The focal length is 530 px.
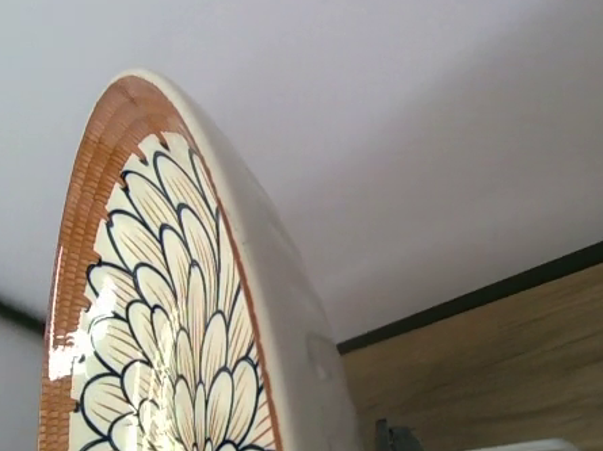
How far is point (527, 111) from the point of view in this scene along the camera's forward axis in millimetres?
406

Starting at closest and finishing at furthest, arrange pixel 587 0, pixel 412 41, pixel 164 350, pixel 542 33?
pixel 164 350
pixel 587 0
pixel 542 33
pixel 412 41

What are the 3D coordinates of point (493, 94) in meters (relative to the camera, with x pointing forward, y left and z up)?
(0.403, -0.148, 0.101)

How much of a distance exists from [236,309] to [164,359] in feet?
0.189

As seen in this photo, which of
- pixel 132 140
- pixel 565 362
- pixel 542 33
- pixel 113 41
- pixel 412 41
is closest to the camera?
pixel 132 140

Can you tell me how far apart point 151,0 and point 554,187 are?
36.4 cm

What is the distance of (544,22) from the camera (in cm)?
35.5

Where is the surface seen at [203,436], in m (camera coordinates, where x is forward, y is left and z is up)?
(0.156, 0.029, -0.063)

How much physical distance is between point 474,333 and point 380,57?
291 mm

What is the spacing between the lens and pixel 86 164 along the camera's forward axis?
0.578ft

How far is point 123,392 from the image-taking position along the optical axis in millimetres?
199

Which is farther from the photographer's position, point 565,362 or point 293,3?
point 565,362

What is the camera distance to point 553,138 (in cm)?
41.9

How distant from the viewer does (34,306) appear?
0.892 meters

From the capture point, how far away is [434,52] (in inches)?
15.38

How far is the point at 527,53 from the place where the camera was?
37.3cm

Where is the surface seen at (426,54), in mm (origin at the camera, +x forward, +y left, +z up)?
(394, -93, 126)

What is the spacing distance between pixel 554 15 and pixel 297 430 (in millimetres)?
374

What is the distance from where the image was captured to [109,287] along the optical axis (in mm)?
198

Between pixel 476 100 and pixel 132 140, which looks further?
pixel 476 100

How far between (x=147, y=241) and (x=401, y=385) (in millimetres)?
456

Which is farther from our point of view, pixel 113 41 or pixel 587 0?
pixel 113 41

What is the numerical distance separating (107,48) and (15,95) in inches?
5.23
